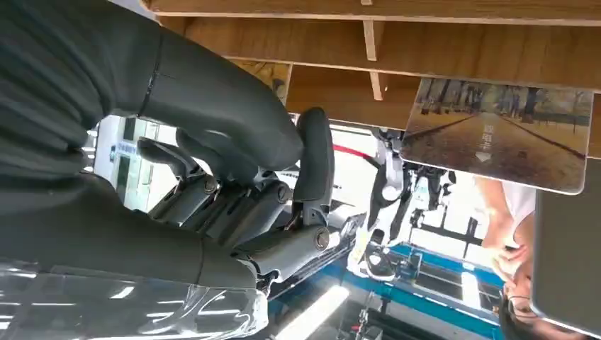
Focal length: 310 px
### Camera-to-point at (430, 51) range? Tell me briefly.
About 122 millimetres from the camera.

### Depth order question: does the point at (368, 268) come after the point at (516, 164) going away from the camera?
yes

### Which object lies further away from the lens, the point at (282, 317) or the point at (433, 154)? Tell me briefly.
The point at (282, 317), I'd say.

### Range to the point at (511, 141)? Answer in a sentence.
I'd estimate 102 millimetres.

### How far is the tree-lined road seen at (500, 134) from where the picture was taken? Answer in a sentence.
Its depth is about 104 millimetres.

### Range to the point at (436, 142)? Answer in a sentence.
Its depth is about 111 millimetres.

